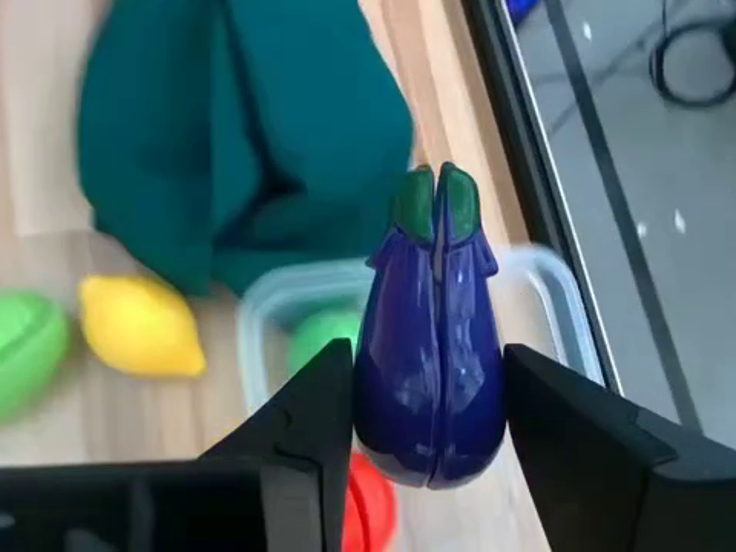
<question>Told to pick the object farther left in the photo, which should the robot choose: the yellow toy lemon or the glossy purple toy eggplant?
A) the glossy purple toy eggplant
B) the yellow toy lemon</question>
<answer>B</answer>
<question>By the rule that equal-sized things look smaller with distance, which of two equal-sized objects at these positions would seem largest, the glossy purple toy eggplant or the yellow toy lemon?
A) the yellow toy lemon
B) the glossy purple toy eggplant</question>
<answer>B</answer>
<question>If the photo is flipped horizontally, on which side of the yellow toy lemon would the glossy purple toy eggplant appear: left or right?
A) right
B) left</question>
<answer>B</answer>
